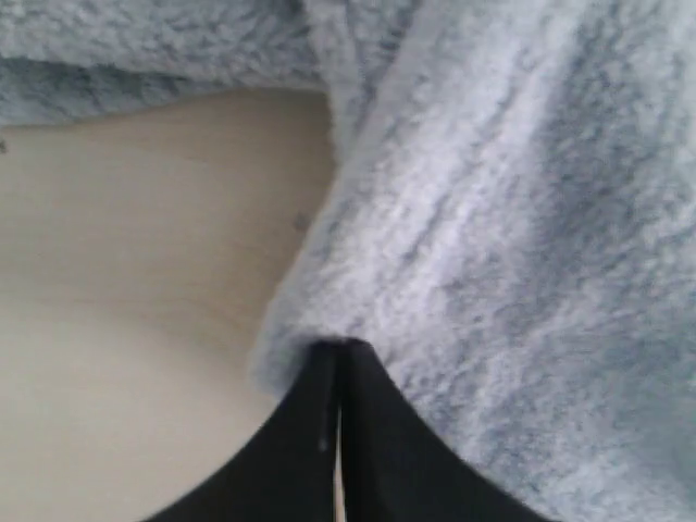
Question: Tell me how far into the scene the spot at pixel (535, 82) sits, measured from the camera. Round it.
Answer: 4 inches

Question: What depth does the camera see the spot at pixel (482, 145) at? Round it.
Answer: 4 inches

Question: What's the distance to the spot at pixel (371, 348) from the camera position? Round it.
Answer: 5 inches

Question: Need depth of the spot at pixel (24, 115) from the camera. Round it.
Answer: 5 inches

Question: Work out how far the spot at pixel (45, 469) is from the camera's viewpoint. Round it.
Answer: 6 inches

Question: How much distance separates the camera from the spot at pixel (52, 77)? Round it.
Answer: 5 inches

